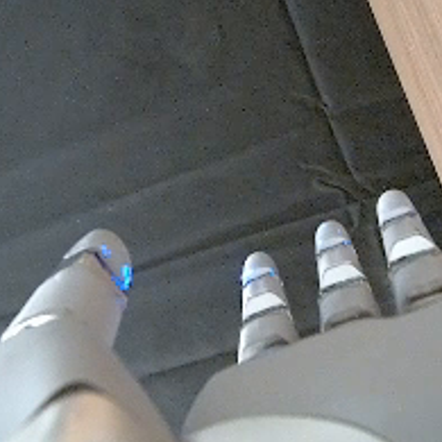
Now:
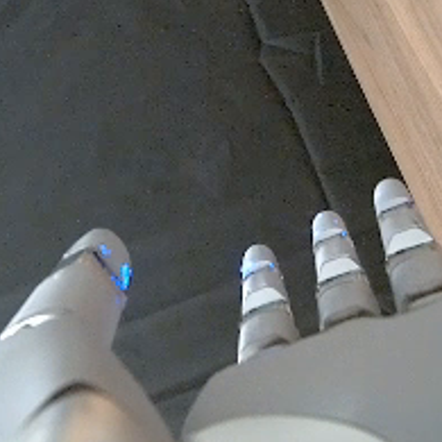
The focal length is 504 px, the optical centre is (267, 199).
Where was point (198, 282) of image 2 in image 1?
[185, 160]
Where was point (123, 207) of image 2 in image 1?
[110, 88]
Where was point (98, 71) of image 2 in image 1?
out of view
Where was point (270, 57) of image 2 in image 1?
out of view
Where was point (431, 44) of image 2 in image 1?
out of view
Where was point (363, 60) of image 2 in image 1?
out of view
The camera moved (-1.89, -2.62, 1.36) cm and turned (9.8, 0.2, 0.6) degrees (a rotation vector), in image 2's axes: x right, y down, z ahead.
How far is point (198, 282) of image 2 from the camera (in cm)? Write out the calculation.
In image 1: (185, 160)
Lens distortion: small, but non-square pixels can throw off triangulation
Estimated depth ≈ 57.8 cm
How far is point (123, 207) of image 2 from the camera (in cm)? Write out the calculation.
In image 1: (110, 88)
Lens distortion: small, but non-square pixels can throw off triangulation
Estimated depth ≈ 64.2 cm
